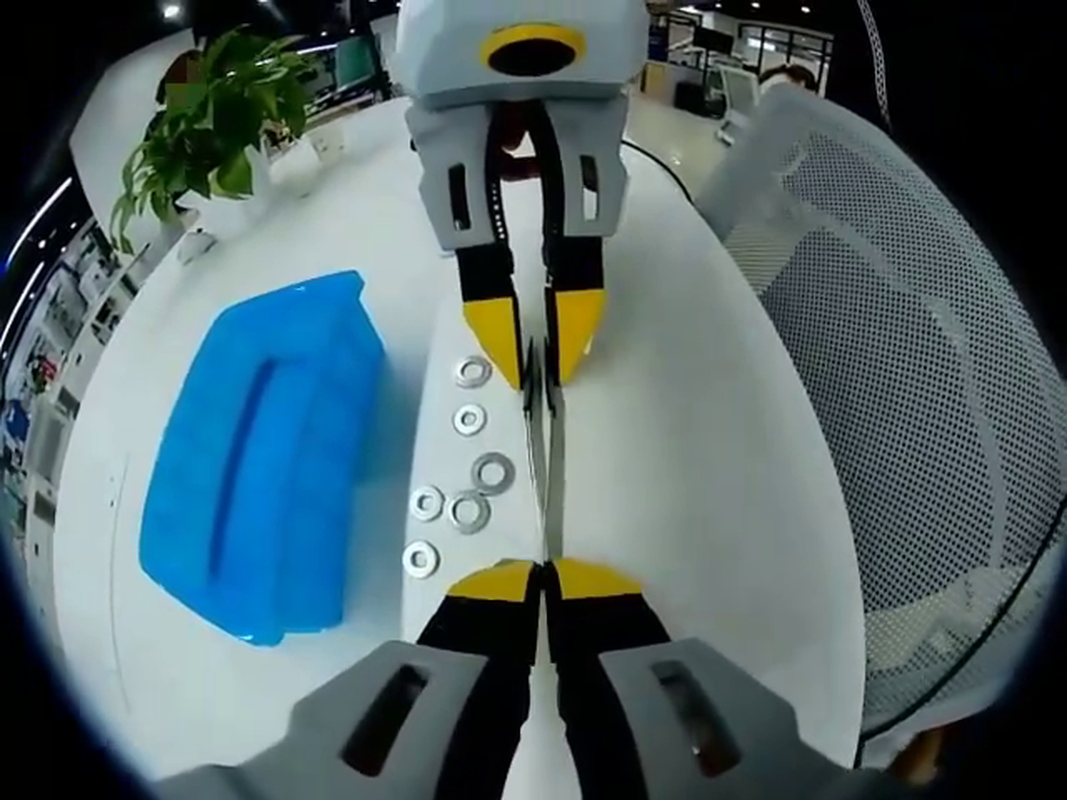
Query: What's the actual width across the washer at (x=494, y=459)?
Result: 1.9 cm
